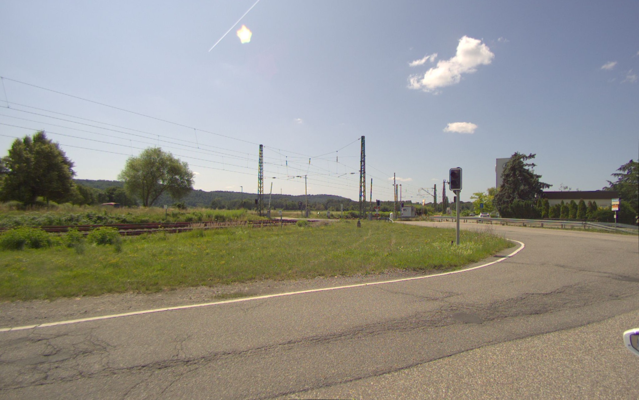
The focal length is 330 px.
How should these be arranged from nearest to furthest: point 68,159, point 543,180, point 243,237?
point 243,237, point 68,159, point 543,180

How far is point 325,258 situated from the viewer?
9254 millimetres

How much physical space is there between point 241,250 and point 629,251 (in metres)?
13.0

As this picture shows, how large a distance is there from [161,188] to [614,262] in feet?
216

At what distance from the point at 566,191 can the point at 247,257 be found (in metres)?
53.3

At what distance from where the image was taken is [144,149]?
198 feet

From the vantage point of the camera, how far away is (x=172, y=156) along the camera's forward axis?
62.4 m

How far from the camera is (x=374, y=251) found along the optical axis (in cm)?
1061

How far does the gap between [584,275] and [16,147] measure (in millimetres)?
44933

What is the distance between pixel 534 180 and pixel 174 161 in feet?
202

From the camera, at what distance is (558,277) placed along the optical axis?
277 inches

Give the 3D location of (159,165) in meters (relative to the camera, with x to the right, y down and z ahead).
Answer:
(-30.20, -6.67, 61.07)

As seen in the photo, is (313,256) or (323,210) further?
(323,210)

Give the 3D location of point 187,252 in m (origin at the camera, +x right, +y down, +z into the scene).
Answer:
(-4.39, 1.58, 10.67)

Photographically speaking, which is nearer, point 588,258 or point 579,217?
point 588,258

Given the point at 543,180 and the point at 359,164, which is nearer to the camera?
the point at 359,164

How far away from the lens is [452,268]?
318 inches

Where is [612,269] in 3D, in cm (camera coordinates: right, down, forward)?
(711, 157, 802)

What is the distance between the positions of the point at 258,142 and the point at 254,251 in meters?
43.8

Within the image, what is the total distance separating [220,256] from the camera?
954cm

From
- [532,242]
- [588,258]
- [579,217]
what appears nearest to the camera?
[588,258]

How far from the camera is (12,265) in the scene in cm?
755

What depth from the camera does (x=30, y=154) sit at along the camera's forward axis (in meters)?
33.8
